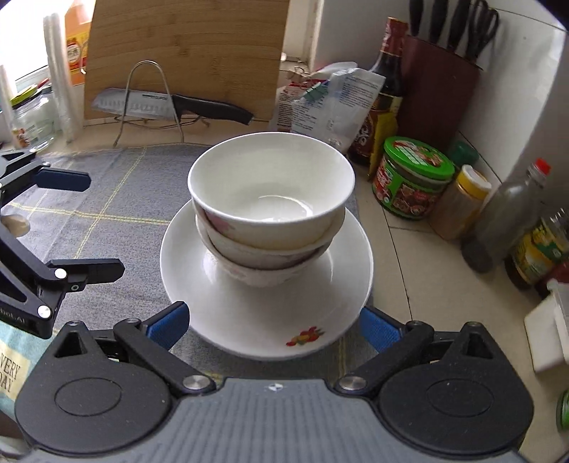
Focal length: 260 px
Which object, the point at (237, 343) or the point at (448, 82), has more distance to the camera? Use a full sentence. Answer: Between the point at (237, 343) and the point at (448, 82), the greater distance from the camera belongs to the point at (448, 82).
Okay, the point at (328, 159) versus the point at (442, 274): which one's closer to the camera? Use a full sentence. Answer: Of the two, the point at (328, 159) and the point at (442, 274), the one nearest the camera is the point at (328, 159).
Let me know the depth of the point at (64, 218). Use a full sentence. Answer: Along the camera's viewing axis, the point at (64, 218) is 0.271 m out.
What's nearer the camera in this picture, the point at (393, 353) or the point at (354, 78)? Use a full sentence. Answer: Of the point at (393, 353) and the point at (354, 78), nearest the camera position is the point at (393, 353).
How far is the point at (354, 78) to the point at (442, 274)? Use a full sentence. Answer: The Euclidean distance from the point at (354, 78) to the point at (442, 274) measures 0.285 m.
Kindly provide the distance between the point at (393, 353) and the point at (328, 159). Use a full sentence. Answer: The segment joining the point at (393, 353) and the point at (328, 159) has a length of 0.152 m.
